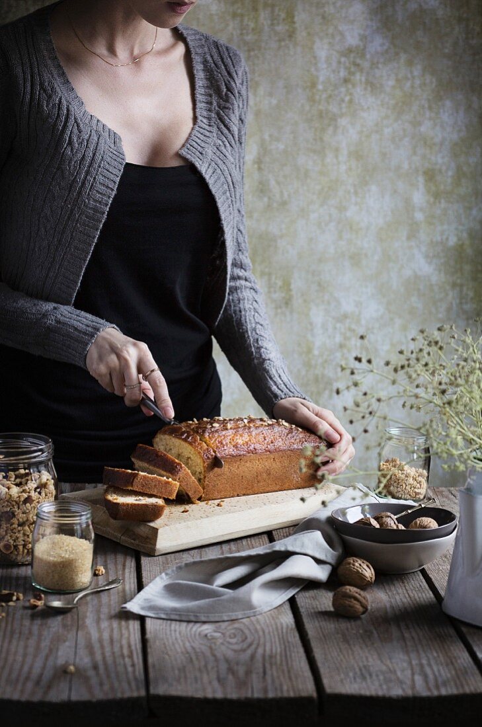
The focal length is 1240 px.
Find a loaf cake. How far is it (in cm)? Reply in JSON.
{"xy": [241, 455], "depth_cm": 163.2}
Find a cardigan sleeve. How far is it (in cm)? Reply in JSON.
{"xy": [250, 308], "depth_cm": 189.6}
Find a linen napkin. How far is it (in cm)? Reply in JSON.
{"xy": [250, 573], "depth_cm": 136.2}
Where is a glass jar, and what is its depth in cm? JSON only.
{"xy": [63, 547], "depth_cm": 131.9}
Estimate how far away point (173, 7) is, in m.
1.62
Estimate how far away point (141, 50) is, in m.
1.79
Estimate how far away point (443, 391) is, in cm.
124.6
